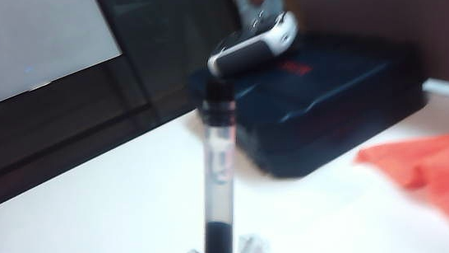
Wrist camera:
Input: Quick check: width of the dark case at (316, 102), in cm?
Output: 27.9 cm
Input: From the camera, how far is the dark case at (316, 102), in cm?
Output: 46.1 cm
